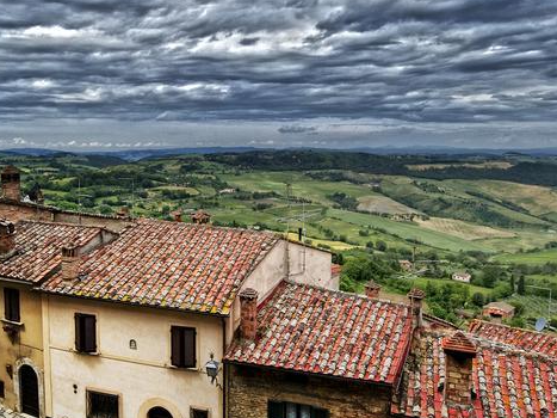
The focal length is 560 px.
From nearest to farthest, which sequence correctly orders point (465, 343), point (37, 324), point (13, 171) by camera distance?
point (465, 343) < point (37, 324) < point (13, 171)

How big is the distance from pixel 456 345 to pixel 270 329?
20.4ft

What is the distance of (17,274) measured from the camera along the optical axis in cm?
2208

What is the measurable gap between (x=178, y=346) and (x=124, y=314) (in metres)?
2.39

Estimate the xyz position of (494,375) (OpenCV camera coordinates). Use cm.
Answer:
(662, 529, 1945)

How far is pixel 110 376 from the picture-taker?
21226 mm

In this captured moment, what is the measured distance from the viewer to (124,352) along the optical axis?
68.6 feet

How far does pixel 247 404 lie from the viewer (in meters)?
19.8

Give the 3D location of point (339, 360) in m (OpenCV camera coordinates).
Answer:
(1.84, 4.94, 19.07)

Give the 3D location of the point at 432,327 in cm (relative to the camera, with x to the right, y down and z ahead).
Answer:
(643, 519, 2619)

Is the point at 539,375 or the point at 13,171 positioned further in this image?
the point at 13,171

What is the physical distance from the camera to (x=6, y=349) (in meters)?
23.1

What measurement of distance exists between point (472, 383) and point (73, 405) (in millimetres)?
14730

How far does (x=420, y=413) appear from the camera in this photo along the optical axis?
17.8 meters

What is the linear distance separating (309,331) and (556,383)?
24.8 ft

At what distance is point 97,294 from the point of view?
20424 millimetres

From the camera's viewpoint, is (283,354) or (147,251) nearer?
(283,354)

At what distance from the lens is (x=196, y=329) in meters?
20.1

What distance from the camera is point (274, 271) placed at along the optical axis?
2462 centimetres

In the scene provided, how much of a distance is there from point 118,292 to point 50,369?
5086 mm

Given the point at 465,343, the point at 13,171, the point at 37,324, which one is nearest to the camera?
the point at 465,343

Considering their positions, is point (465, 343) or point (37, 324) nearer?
point (465, 343)

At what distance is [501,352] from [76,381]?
15.6m
